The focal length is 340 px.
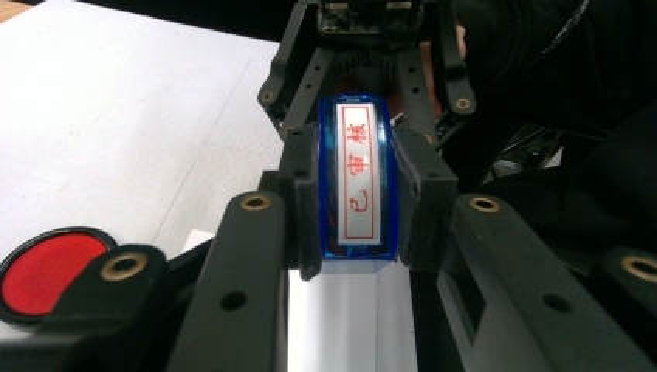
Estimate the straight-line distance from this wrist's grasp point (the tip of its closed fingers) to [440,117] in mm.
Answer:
65

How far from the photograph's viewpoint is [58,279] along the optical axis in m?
0.210

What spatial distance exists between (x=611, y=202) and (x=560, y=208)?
1.82 inches

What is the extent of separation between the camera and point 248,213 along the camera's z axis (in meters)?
0.075

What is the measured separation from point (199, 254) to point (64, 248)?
0.208 metres

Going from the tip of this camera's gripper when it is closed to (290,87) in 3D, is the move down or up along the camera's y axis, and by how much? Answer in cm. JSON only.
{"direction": "up", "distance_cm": 4.3}

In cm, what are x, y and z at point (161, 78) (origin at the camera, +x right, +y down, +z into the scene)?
(-19.7, -12.7, 39.4)

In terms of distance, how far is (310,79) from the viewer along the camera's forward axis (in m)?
0.160

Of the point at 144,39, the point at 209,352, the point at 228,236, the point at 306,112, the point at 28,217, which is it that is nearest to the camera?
the point at 209,352

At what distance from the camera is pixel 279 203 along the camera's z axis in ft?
0.261

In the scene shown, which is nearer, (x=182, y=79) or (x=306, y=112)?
(x=306, y=112)

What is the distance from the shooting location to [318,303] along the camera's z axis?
24.0 centimetres

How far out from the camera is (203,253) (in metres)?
0.080

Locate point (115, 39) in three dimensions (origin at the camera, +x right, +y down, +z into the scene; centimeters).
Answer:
(-27.7, -19.1, 43.3)

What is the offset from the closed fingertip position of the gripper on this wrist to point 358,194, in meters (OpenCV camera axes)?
(0.005, 0.007, -0.004)

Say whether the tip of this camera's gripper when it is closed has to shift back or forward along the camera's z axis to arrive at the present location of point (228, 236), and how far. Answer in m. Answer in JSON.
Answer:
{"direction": "back", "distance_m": 0.040}

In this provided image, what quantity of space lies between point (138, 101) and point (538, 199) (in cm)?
42.4

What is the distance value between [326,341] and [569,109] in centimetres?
31.4

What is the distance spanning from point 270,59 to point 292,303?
0.348 m

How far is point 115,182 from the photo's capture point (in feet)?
0.926

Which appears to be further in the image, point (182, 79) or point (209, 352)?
point (182, 79)

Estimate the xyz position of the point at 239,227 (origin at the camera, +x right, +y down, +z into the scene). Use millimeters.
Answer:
(-19, 9, 70)

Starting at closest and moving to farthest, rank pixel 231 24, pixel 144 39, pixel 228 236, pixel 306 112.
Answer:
pixel 228 236, pixel 306 112, pixel 144 39, pixel 231 24

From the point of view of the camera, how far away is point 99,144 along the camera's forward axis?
0.308m

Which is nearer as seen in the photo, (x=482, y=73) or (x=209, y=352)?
(x=209, y=352)

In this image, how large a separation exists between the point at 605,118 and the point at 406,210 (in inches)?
13.36

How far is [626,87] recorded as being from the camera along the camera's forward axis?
29.5 centimetres
